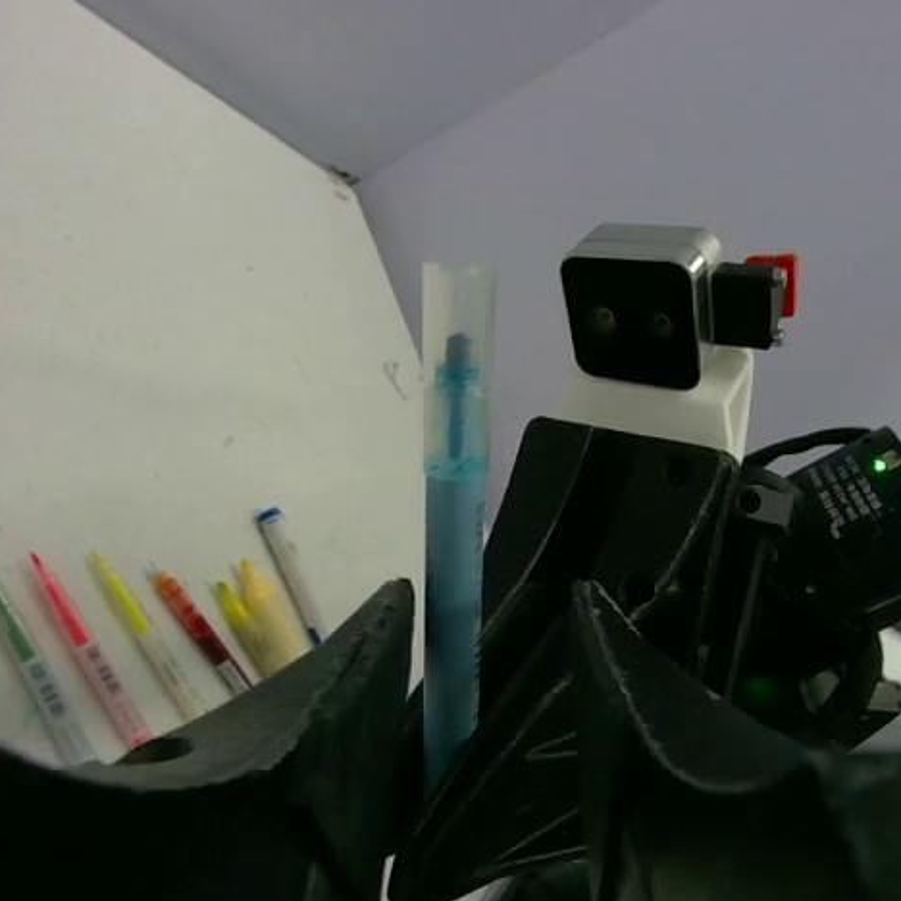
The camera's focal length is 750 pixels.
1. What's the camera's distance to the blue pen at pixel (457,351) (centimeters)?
12.8 cm
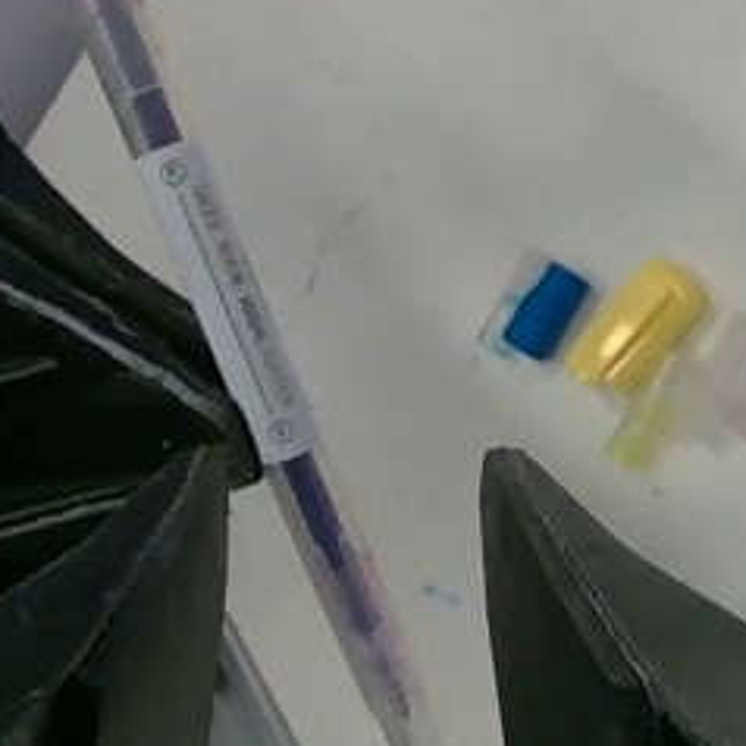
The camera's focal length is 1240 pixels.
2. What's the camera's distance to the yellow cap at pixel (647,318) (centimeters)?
37.3 cm
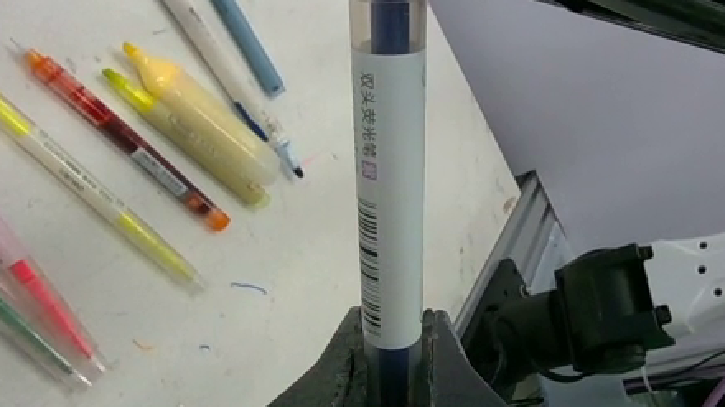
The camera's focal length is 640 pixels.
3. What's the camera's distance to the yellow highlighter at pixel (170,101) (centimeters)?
31.7 cm
